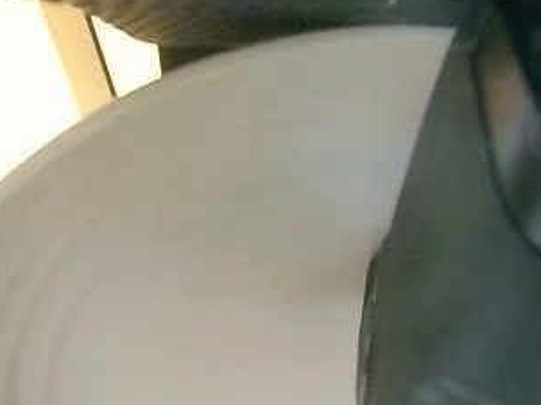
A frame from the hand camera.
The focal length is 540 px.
The spot at (40, 327): more than 0.2 metres from the lens or not? True or false? -> False
What's the depth to the spot at (85, 217)? Measure in metres. -> About 0.092 metres
The spot at (323, 13) is how far from the camera? Measure in metres. -> About 0.069 metres
what depth is the spot at (11, 251) at
Measure in metres. -> About 0.089 metres
Of the spot at (95, 120) and the spot at (368, 203), which sits deeper in the scene? -> The spot at (368, 203)
What distance separates the spot at (323, 13) from the spot at (368, 203)? Measure in metres. -> About 0.044 metres
